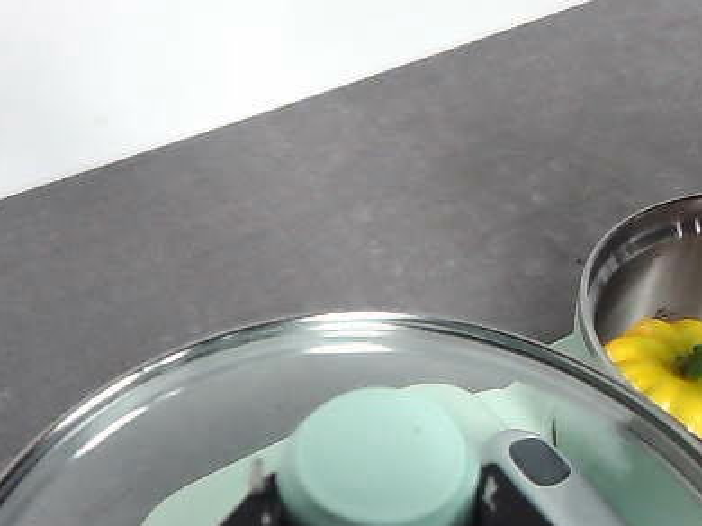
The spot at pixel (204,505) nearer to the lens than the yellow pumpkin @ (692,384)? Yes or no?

Yes

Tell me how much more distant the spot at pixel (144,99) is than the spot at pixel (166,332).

It's 12.4 cm farther away.

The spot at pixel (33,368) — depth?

Estimated at 50.7 cm.

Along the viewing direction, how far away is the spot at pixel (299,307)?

Roughly 52.8 cm.

